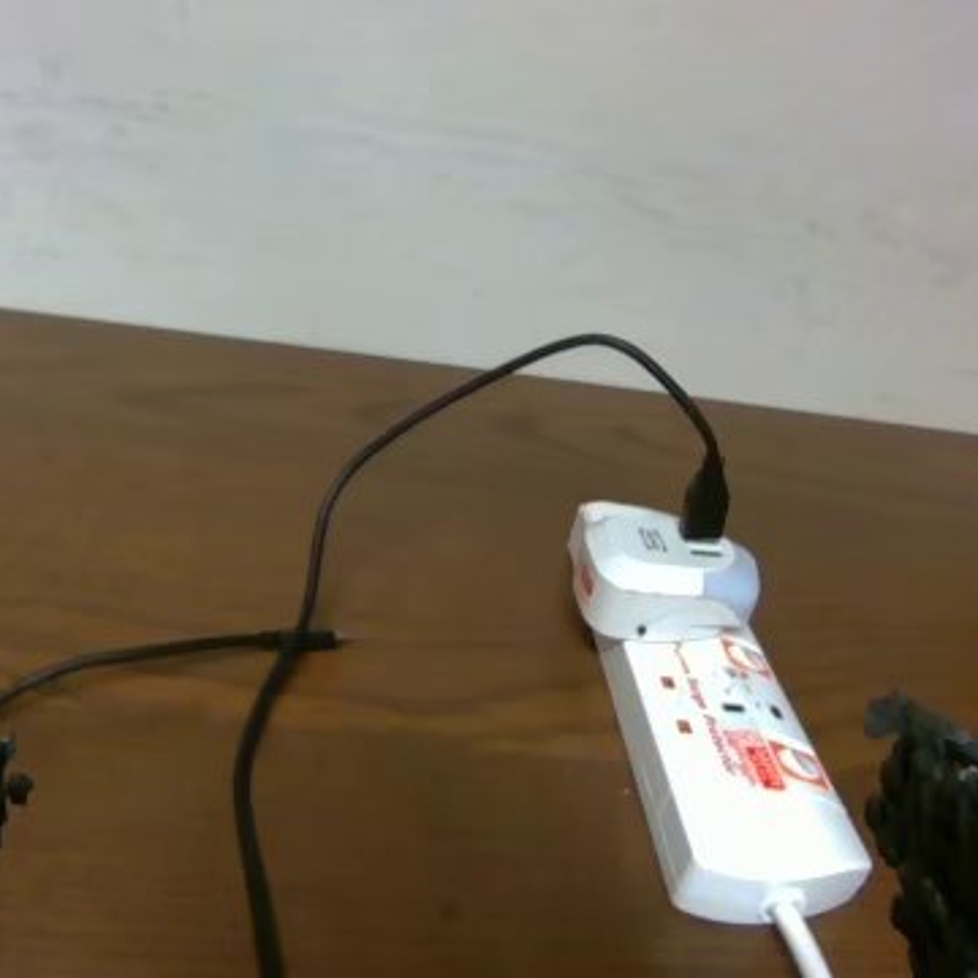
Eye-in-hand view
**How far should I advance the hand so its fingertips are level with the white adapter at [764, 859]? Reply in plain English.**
Projected onto the approach axis, the distance from the fingertips to the white adapter at [764, 859] comes to 4.7 inches.

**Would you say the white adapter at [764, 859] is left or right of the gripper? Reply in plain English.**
Compared with the jaws, the white adapter at [764, 859] is off to the right.

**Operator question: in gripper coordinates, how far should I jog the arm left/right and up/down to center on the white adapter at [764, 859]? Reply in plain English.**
The sideways and vertical offset from the gripper's axis to the white adapter at [764, 859] is 4.0 inches right and 5.5 inches down.

